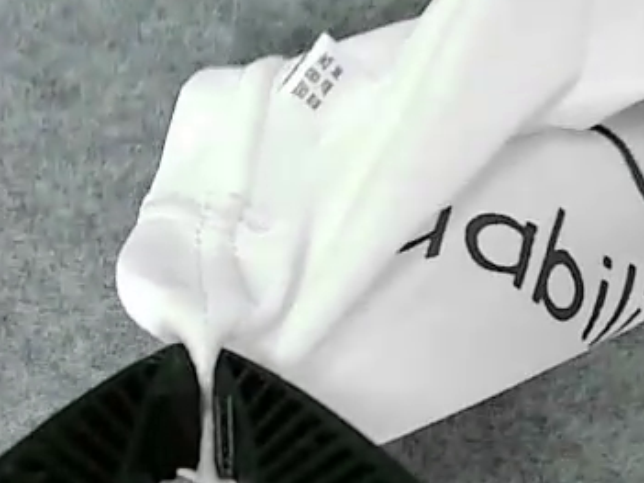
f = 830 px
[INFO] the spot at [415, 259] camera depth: 0.169 metres
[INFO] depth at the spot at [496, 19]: 0.156 metres
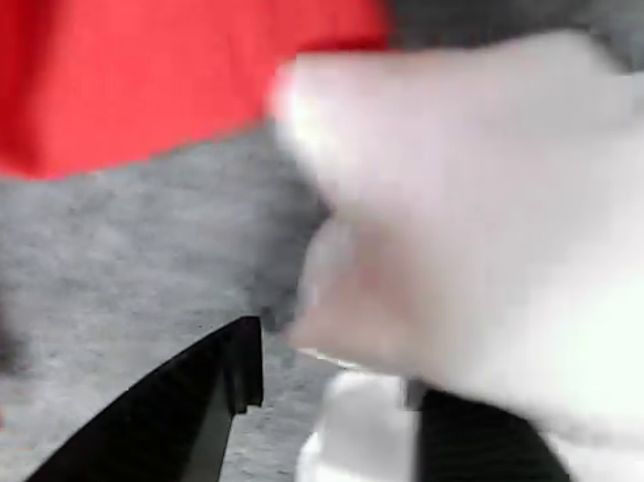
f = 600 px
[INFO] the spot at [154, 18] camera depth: 0.068 metres
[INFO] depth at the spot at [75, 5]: 0.067 metres
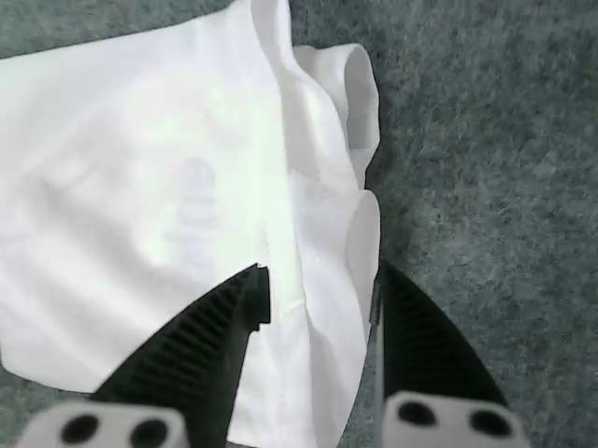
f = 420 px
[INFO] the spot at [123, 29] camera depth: 0.181 metres
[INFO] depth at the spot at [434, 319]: 0.106 metres
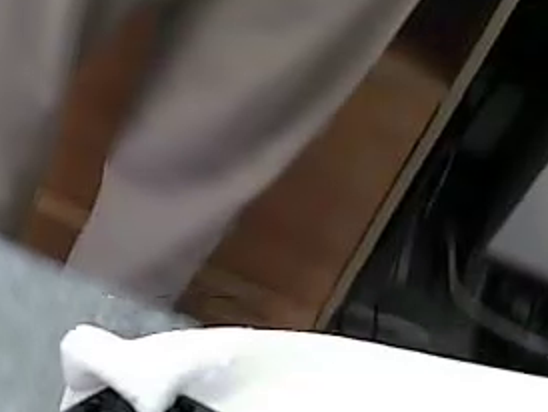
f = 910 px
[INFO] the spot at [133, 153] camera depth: 0.718 metres
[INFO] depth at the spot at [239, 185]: 0.706 metres
